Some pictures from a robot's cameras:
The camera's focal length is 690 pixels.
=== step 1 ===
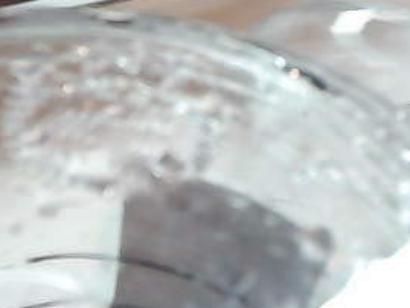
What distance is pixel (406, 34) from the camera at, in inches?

It's 20.3 inches away.

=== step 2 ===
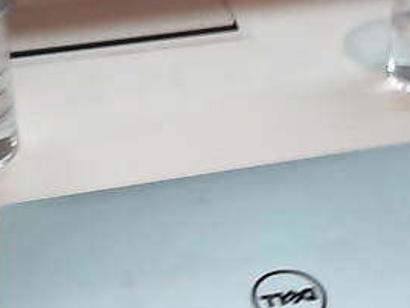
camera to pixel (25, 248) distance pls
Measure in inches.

Maybe 16.2 inches.

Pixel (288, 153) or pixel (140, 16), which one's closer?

The nearer one is pixel (288, 153).

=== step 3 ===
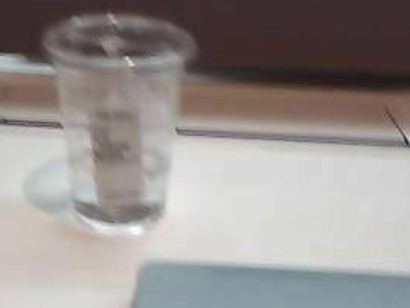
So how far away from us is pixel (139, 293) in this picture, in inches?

Roughly 14.4 inches from the viewpoint.

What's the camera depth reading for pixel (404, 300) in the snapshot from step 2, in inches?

15.0 inches, roughly.

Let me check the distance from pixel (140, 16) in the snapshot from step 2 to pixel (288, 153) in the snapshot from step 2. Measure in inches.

About 10.1 inches.

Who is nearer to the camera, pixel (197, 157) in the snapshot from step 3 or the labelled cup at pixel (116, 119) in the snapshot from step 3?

The labelled cup at pixel (116, 119) in the snapshot from step 3 is nearer.

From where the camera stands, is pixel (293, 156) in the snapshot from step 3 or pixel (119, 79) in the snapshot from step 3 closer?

Going with pixel (119, 79) in the snapshot from step 3.

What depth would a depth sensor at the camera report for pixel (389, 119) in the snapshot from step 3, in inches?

The camera is 26.6 inches from pixel (389, 119) in the snapshot from step 3.

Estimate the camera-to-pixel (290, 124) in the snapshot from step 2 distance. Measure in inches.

About 21.4 inches.

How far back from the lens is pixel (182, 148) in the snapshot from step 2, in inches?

20.6 inches, roughly.

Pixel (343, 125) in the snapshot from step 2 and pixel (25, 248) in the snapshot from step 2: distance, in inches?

Roughly 10.4 inches in a straight line.

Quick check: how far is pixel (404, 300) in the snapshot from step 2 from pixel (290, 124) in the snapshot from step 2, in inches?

It's about 7.8 inches.

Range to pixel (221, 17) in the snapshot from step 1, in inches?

19.2 inches or so.

